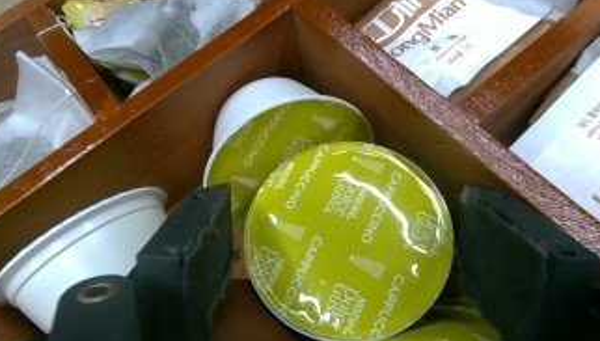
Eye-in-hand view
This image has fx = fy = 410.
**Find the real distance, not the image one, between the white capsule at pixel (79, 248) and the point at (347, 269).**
66 mm.

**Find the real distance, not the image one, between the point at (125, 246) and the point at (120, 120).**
35 mm.

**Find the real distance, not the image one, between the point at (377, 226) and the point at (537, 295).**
41 mm.

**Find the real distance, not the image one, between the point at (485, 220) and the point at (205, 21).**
104 mm.

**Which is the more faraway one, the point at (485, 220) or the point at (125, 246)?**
The point at (125, 246).

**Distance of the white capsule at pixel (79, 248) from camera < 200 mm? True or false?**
True.

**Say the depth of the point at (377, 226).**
98 mm.

